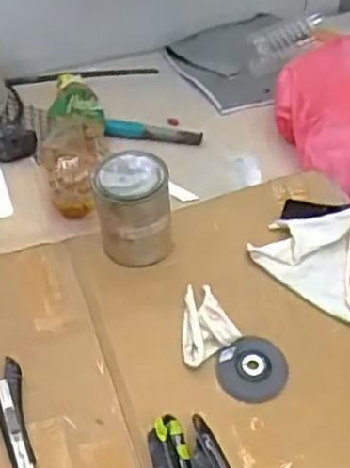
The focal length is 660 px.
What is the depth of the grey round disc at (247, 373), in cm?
86.9
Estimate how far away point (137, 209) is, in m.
0.89
